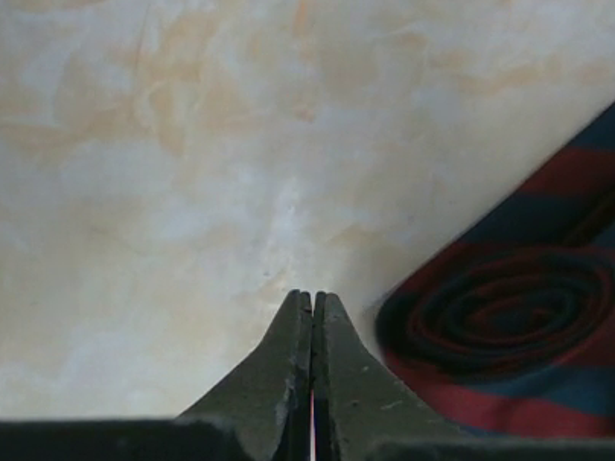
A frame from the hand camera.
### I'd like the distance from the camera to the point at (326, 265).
9.1 inches

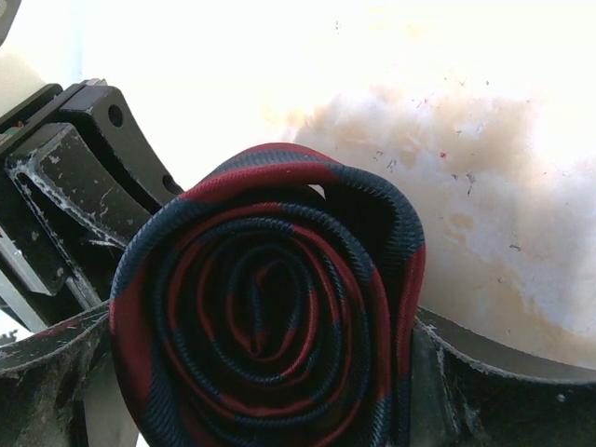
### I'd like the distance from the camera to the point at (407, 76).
5.1 inches

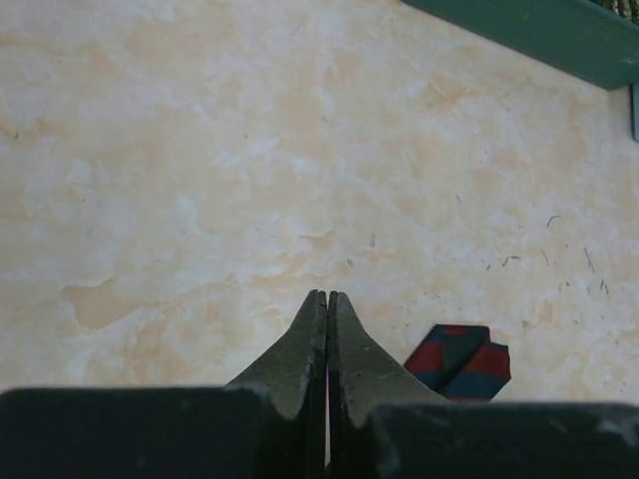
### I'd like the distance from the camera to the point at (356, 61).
15.3 inches

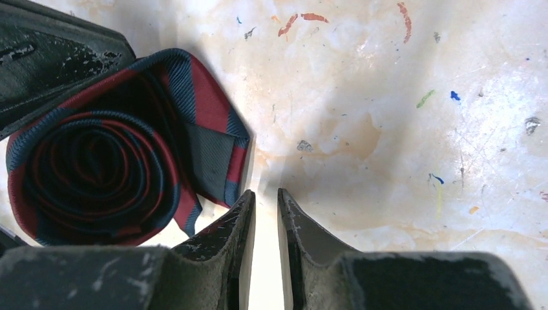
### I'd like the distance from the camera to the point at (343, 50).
4.4 inches

